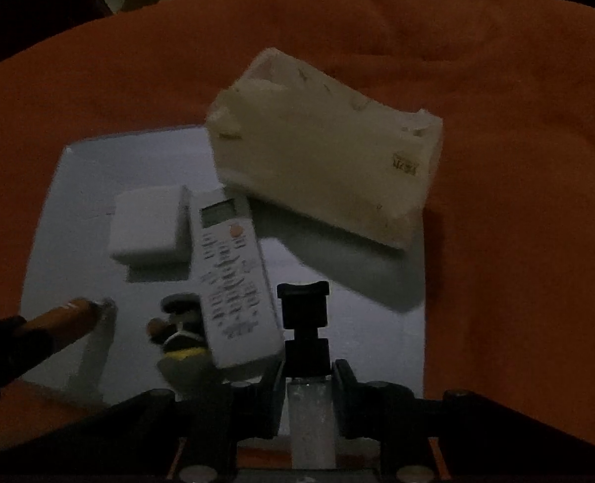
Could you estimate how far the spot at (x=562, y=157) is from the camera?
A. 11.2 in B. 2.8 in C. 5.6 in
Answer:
A. 11.2 in
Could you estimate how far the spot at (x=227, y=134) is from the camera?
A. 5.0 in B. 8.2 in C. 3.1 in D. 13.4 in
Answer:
B. 8.2 in
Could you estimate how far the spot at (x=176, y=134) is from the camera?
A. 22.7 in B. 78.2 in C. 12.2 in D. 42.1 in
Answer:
C. 12.2 in
